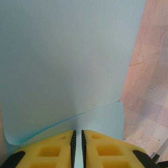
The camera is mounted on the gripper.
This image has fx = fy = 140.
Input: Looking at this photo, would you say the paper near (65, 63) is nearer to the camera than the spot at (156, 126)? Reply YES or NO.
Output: YES
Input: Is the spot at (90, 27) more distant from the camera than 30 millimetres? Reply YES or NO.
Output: YES
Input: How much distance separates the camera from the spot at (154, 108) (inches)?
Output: 9.3 inches
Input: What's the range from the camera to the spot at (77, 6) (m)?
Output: 0.063 metres
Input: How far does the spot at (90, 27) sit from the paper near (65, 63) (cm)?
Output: 2.4 centimetres
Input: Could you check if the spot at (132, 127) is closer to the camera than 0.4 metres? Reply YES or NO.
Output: YES
